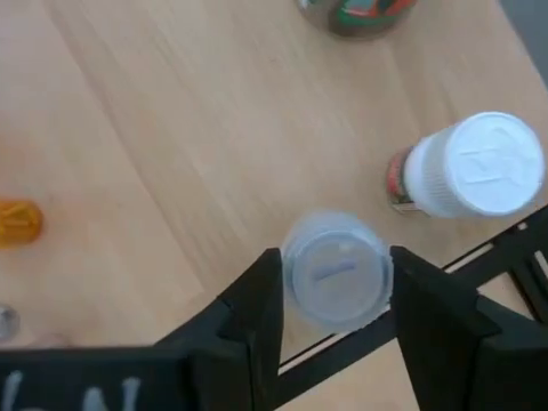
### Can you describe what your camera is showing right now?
My black gripper is around a container with a translucent round lid above a light wooden surface, with a few other containers and an orange object nearby.

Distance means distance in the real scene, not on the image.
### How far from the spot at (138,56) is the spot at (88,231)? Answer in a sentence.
Measured point to point, the spot at (88,231) and the spot at (138,56) are 16.1 centimeters apart.

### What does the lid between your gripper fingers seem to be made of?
Translucent plastic

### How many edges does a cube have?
Twelve edges

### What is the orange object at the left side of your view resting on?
A light wooden surface

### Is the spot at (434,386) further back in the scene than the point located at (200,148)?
No.

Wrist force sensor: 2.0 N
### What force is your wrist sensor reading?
My wrist force sensor reads 2.0 N.

